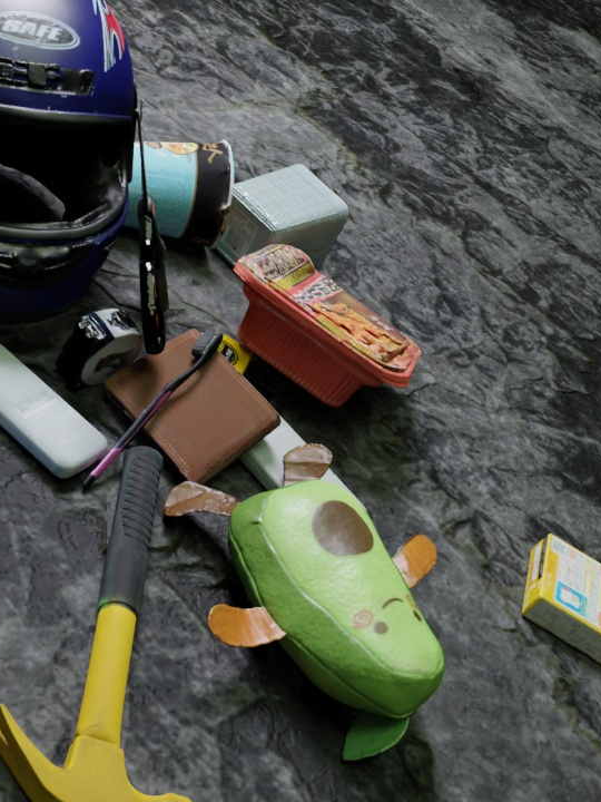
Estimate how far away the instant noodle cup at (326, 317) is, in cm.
95.5
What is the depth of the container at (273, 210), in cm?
108.0
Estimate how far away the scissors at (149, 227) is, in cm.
87.4
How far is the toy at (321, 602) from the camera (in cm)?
74.9
